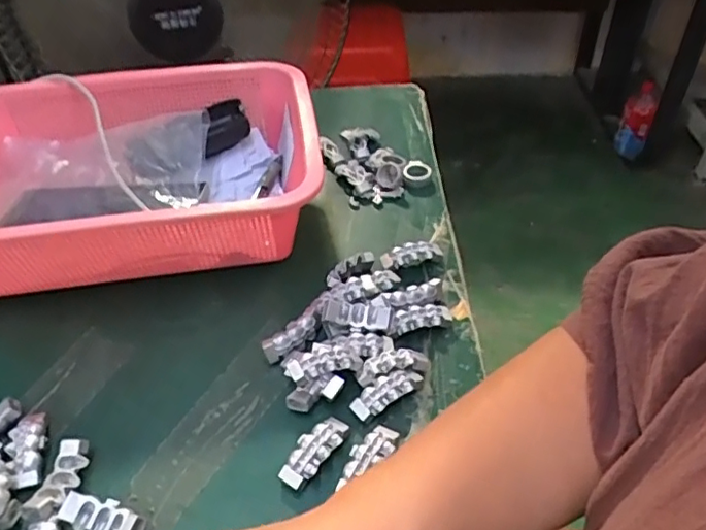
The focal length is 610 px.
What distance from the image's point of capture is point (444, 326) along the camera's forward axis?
42.2 centimetres

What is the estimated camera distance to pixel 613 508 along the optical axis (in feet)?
0.869

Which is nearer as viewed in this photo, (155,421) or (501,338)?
(155,421)

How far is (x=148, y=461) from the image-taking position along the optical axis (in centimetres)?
36.1

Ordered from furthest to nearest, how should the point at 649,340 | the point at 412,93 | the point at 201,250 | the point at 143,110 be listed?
1. the point at 412,93
2. the point at 143,110
3. the point at 201,250
4. the point at 649,340

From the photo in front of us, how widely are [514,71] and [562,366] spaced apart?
186.2 cm

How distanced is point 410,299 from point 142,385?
0.187 m

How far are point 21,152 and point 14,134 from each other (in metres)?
0.016

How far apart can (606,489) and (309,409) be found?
6.94 inches

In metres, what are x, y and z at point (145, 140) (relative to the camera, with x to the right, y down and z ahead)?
(-0.167, -0.100, 0.499)

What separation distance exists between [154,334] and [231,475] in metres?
0.128

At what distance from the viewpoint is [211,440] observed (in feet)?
1.218

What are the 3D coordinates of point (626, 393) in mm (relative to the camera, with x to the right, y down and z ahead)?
(133, 62, 293)

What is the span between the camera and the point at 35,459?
355mm

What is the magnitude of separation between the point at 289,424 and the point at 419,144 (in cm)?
31.5

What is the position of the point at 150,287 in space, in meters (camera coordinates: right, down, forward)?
(-0.152, 0.017, 0.464)

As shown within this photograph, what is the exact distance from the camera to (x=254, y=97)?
556mm

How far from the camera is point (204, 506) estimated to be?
1.111ft

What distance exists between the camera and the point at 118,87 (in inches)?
22.28

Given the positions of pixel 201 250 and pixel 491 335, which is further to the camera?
pixel 491 335

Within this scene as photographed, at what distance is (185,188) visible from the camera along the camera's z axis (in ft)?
1.590

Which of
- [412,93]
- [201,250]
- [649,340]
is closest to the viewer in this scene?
[649,340]

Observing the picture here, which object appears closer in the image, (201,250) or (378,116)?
(201,250)
